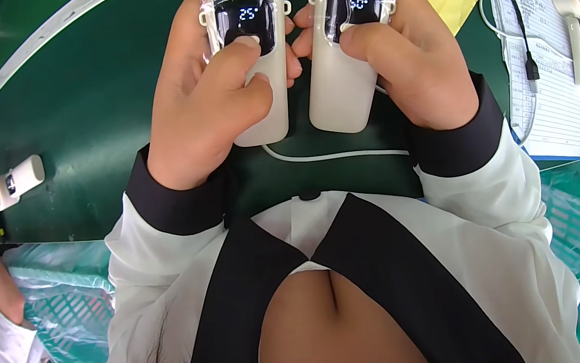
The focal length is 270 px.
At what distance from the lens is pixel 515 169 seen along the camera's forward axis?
16.8 cm

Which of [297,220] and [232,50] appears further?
[297,220]

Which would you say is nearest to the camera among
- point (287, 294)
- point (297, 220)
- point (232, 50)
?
point (232, 50)

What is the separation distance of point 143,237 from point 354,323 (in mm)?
175

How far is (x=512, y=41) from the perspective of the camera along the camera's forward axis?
0.194 m

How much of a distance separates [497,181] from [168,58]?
0.245 metres

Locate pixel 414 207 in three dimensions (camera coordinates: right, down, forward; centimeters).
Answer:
(10.4, 2.2, 20.4)

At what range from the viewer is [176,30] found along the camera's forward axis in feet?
0.387

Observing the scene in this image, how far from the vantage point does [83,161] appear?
25.9 centimetres

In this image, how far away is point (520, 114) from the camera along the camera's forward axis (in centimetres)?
21.4

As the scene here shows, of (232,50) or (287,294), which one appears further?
(287,294)

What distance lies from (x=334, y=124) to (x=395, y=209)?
0.284 ft

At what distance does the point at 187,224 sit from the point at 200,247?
39 mm

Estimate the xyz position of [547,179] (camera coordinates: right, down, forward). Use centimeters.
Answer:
(46.0, -0.1, 30.7)

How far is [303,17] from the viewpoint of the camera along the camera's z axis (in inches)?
5.53

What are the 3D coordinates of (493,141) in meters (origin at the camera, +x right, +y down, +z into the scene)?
(0.147, -0.029, 0.150)

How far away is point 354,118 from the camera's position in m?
0.176

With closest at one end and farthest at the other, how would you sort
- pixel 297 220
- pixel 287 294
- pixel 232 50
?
1. pixel 232 50
2. pixel 287 294
3. pixel 297 220

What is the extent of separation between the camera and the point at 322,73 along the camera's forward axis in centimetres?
15.6

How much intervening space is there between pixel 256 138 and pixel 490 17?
295mm

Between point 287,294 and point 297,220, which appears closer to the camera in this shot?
point 287,294

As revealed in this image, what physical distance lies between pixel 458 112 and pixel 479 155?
0.048m

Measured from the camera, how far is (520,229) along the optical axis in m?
0.175
